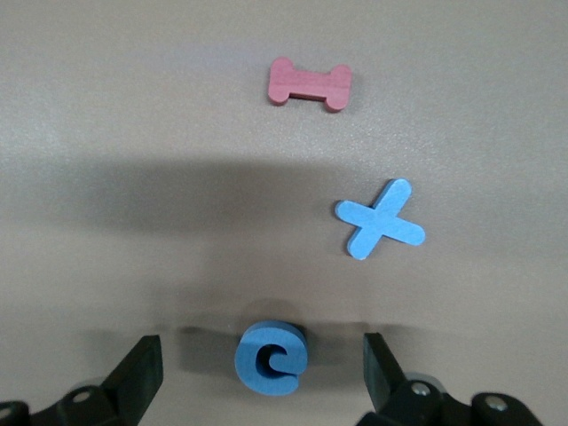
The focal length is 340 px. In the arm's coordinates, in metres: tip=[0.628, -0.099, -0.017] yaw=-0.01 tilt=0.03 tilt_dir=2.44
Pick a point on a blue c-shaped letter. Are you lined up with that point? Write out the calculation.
Blue c-shaped letter: at (272, 357)
Where the gripper would land: (263, 339)
Offset right in the image ≈ 0.005 m
Offset up in the image ≈ -0.001 m
Image right, in the arm's axes = (cos(yaw), sin(yaw)) = (cos(-0.01), sin(-0.01)) = (1.000, -0.010)
Image up, in the arm's axes = (-sin(yaw), cos(yaw)) = (0.010, 1.000)
Move = offset right * image right + offset up * image up = 0.005 * (1.000, -0.010) + (-0.001) * (0.010, 1.000) = (0.005, -0.001) m
Target = tip + move = (0.628, -0.099) + (0.005, -0.001) = (0.633, -0.100) m
Distance to move = sqrt(0.005^2 + (-0.001)^2) = 0.005 m
Lined up (within 0.02 m)? 0.005 < 0.02, so yes
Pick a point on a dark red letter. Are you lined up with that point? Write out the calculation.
Dark red letter: at (311, 82)
Where the gripper would land: (263, 339)
Offset right in the image ≈ 0.022 m
Offset up in the image ≈ 0.113 m
Image right, in the arm's axes = (cos(yaw), sin(yaw)) = (cos(-0.01), sin(-0.01)) = (1.000, -0.010)
Image up, in the arm's axes = (-sin(yaw), cos(yaw)) = (0.010, 1.000)
Move = offset right * image right + offset up * image up = 0.022 * (1.000, -0.010) + 0.113 * (0.010, 1.000) = (0.023, 0.113) m
Target = tip + move = (0.628, -0.099) + (0.023, 0.113) = (0.651, 0.014) m
Distance to move = sqrt(0.023^2 + 0.113^2) = 0.115 m
Lined up (within 0.02 m)? 0.115 >= 0.02, so no
